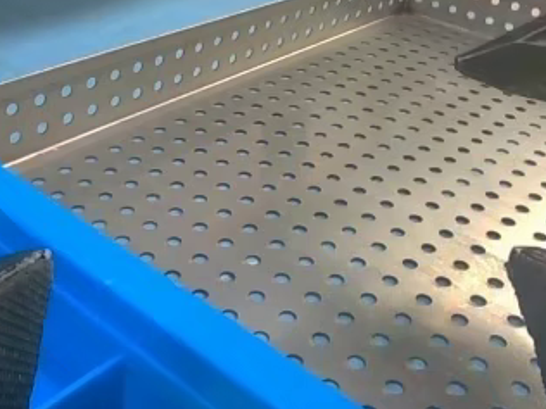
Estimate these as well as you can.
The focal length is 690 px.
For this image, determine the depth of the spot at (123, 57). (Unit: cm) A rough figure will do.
34 cm.
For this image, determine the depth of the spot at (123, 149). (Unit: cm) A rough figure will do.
33 cm.
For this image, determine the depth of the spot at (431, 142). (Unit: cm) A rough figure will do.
36 cm.
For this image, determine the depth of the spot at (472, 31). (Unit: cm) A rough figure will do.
51 cm.
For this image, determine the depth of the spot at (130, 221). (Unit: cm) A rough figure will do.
28 cm.
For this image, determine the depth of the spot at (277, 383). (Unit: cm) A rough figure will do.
15 cm.
